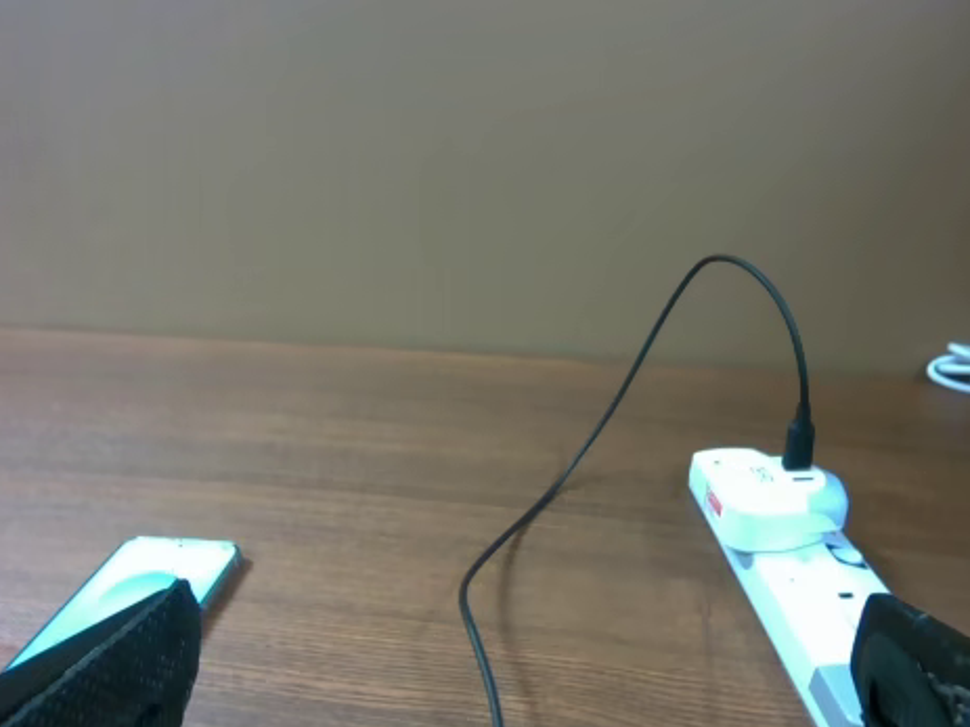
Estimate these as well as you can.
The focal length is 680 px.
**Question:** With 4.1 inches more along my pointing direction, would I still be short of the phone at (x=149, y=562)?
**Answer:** Yes

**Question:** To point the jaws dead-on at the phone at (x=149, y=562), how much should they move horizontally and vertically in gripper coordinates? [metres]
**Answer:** 0.205 to the left; 0.172 down

